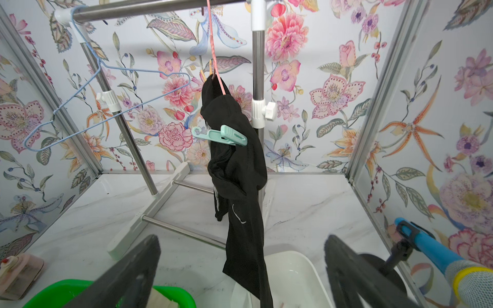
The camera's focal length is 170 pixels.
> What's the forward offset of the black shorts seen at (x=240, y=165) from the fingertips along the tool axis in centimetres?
Approx. 12.2 centimetres
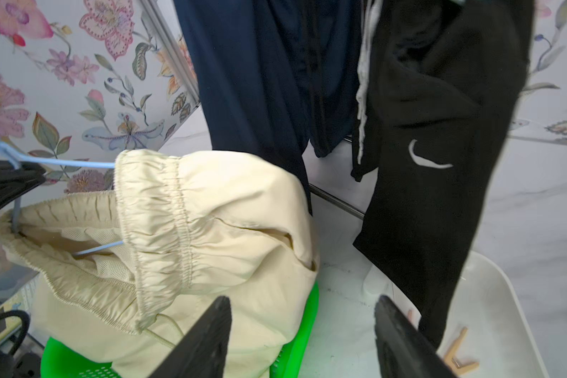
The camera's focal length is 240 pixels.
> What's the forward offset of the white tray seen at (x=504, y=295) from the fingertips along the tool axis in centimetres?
Approx. 17.3 centimetres
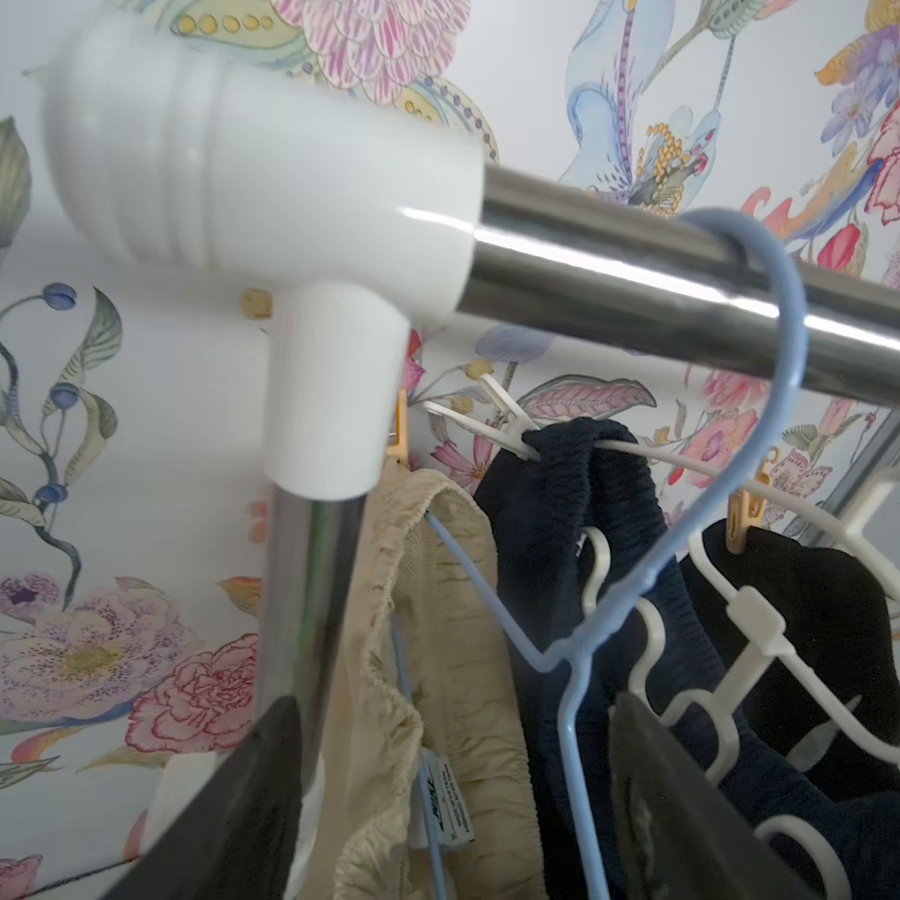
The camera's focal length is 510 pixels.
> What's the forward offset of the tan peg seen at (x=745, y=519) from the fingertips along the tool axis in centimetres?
Approx. 23.4 centimetres
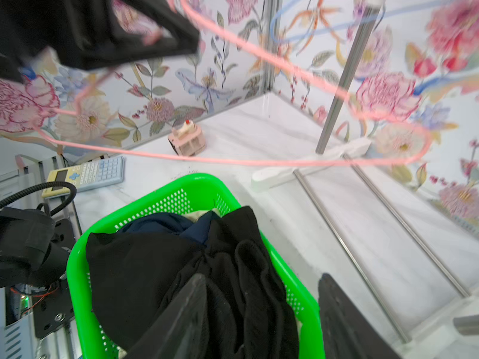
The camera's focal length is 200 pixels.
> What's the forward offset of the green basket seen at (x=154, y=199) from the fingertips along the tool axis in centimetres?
Approx. 25.6 centimetres
